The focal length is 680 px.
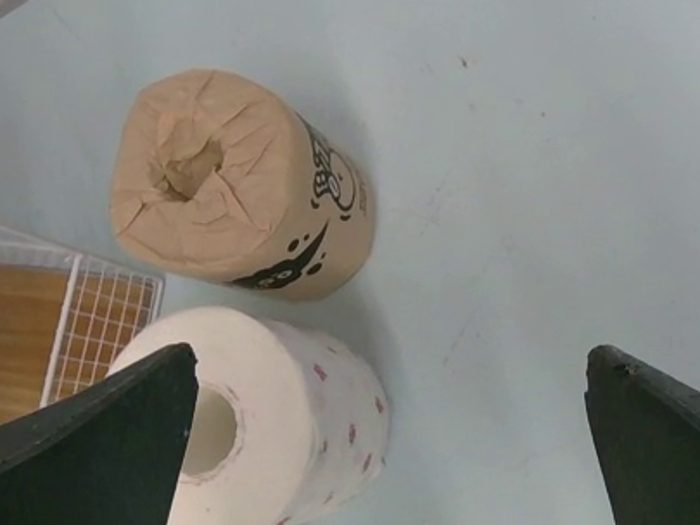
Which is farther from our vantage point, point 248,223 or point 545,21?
point 545,21

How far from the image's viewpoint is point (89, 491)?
3.91 inches

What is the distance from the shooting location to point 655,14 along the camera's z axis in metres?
0.375

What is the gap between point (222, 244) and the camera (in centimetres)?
30.7

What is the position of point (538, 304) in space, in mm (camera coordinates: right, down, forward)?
(103, 23, 362)

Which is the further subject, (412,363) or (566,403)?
(412,363)

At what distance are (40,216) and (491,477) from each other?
1.167 ft

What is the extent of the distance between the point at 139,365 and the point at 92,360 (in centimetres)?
32.9

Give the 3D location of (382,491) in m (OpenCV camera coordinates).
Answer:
(0.018, 0.126, 0.368)

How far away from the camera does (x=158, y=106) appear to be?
330mm

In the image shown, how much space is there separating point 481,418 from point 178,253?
0.179 m

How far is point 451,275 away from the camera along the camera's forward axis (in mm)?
382

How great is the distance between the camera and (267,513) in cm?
27.0

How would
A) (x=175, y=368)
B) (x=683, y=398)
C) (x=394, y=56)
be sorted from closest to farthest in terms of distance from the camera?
(x=683, y=398) < (x=175, y=368) < (x=394, y=56)

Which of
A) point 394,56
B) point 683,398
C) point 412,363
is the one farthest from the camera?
point 394,56

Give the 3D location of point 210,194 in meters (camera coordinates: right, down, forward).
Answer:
(-0.062, -0.030, 0.310)

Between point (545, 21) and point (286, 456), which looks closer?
point (286, 456)

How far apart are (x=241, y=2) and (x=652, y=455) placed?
44.0cm

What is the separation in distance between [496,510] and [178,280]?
240 millimetres

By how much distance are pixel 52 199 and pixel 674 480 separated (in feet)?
1.561

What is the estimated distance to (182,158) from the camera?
1.085 feet

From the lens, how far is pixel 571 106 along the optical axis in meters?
0.380

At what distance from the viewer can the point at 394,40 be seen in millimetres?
427
